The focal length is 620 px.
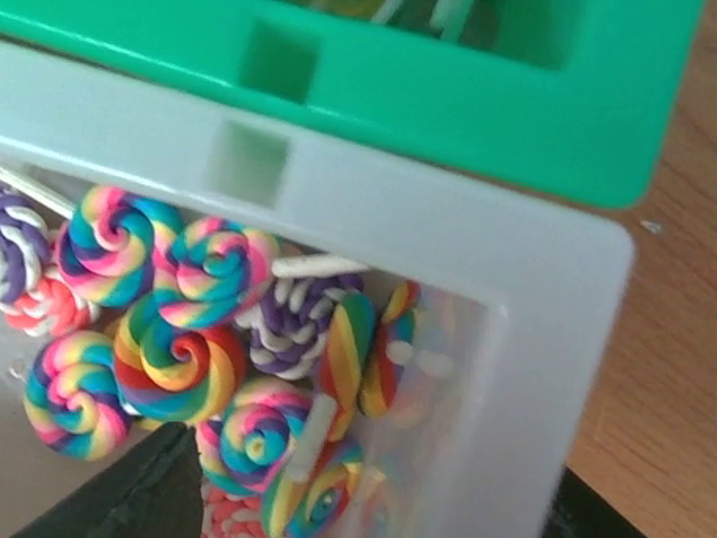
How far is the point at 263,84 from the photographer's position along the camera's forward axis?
0.071m

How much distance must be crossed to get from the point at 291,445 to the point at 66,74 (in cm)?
8.3

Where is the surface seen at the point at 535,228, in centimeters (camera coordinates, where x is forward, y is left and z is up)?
(6.1, -1.8, 0.4)

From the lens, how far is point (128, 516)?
66mm

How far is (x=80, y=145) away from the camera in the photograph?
61mm

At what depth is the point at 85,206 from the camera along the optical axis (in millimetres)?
121

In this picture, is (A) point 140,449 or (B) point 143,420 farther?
(B) point 143,420

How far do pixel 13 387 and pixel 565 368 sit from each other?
0.124 meters

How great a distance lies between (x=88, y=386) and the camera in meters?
0.124

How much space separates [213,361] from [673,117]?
0.110 m

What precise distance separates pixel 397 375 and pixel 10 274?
82mm

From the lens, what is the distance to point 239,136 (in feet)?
0.202

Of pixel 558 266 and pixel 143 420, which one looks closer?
pixel 558 266

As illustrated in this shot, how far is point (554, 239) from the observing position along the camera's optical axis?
0.062 m

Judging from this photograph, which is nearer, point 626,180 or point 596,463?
point 626,180

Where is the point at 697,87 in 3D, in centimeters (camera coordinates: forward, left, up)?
(13.1, -7.2, 3.9)

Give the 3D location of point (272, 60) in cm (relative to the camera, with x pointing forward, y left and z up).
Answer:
(7.1, 1.0, 2.4)

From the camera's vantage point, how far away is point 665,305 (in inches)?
5.28

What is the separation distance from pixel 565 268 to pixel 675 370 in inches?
3.55

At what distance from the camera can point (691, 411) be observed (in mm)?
135
